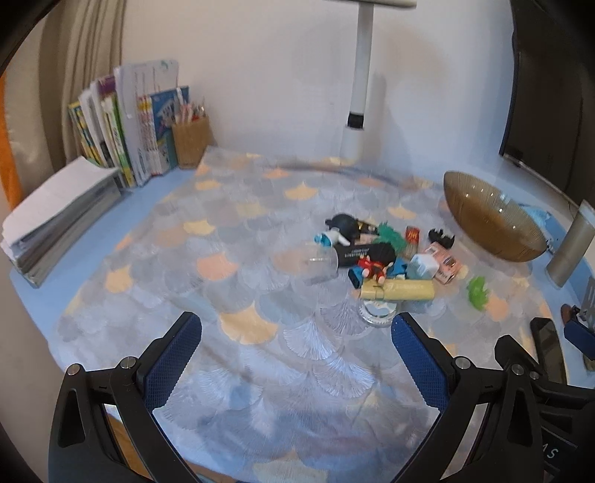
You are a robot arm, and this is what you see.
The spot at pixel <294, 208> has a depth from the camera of 37 cm.
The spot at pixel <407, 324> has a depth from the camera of 9 cm.
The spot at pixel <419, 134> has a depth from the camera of 43 cm.
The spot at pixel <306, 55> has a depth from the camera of 37 cm.
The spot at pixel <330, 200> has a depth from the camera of 37 cm.
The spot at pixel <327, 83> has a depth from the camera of 41 cm.
